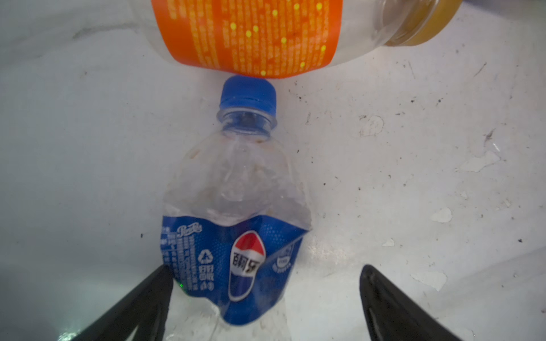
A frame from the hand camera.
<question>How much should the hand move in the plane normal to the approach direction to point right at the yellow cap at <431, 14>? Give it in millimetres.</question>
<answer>Right by 85 millimetres / up by 109 millimetres.</answer>
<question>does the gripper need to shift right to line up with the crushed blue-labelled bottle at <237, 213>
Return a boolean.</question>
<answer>False</answer>
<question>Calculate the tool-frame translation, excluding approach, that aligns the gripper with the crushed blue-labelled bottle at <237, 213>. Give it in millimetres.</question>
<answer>Left by 13 millimetres / up by 31 millimetres.</answer>
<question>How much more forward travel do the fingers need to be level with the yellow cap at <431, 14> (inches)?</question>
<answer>2.3 inches.</answer>
